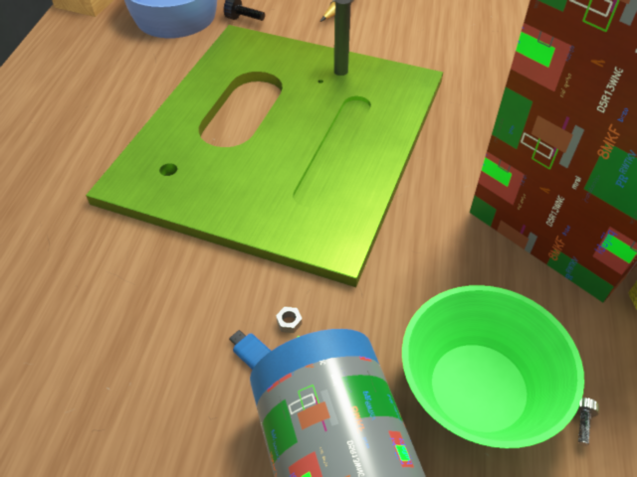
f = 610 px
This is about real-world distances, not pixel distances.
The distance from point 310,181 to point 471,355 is 16.0cm.
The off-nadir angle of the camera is 39 degrees.
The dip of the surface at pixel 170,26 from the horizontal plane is 79 degrees.
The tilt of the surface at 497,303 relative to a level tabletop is 65 degrees.
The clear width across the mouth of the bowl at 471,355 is 8.2cm.
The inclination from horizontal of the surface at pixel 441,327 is 62 degrees.
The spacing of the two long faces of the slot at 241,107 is 4.2cm.
